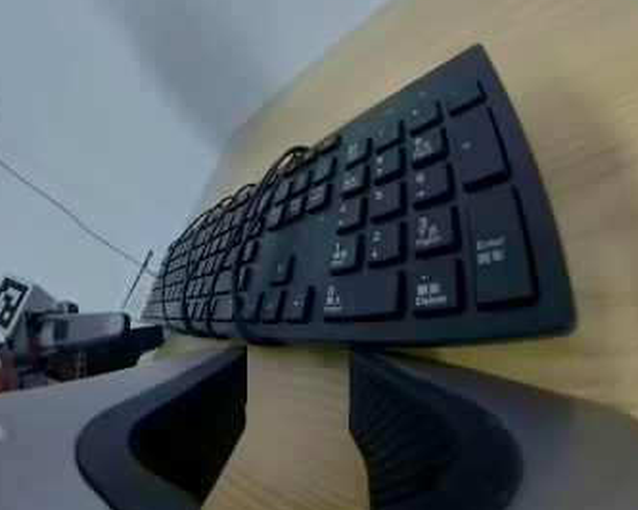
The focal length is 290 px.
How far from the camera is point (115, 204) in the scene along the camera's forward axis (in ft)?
2.836

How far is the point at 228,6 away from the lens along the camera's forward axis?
346 millimetres

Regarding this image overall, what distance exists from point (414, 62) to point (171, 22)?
0.443 meters

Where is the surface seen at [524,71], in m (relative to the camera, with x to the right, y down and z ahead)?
(0.119, -0.098, 0.126)

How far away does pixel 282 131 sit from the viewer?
1.180ft

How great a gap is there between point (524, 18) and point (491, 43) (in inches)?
1.25

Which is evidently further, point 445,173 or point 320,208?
point 320,208

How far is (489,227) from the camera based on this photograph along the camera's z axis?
0.082 meters

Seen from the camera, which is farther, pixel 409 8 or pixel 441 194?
pixel 409 8

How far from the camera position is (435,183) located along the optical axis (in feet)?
0.324

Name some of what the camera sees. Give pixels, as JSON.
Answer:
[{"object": "black keyboard", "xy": [389, 225]}]

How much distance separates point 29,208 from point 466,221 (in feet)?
3.940

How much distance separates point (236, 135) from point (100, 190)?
0.649 metres

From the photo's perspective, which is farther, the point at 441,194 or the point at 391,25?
the point at 391,25

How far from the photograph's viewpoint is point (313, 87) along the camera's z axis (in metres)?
0.363

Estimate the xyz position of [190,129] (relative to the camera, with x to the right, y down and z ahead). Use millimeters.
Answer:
(-297, -286, 588)

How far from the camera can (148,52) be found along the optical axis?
0.418 m

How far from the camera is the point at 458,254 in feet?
0.288
